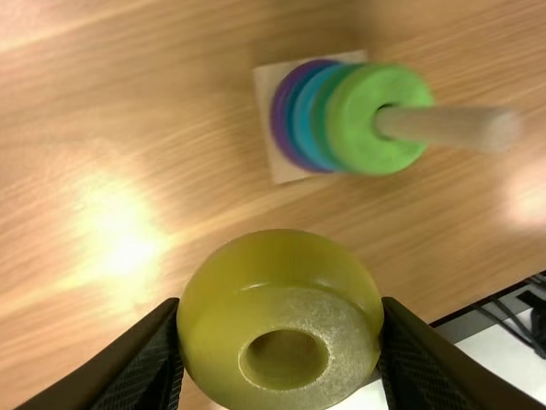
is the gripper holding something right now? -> Yes, it is
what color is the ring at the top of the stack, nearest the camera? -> Bright green
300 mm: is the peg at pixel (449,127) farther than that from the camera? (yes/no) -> no
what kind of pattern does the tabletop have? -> Wood grain
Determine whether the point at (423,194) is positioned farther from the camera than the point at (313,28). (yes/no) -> yes
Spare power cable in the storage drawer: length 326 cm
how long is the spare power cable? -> The spare power cable is 326 cm long.
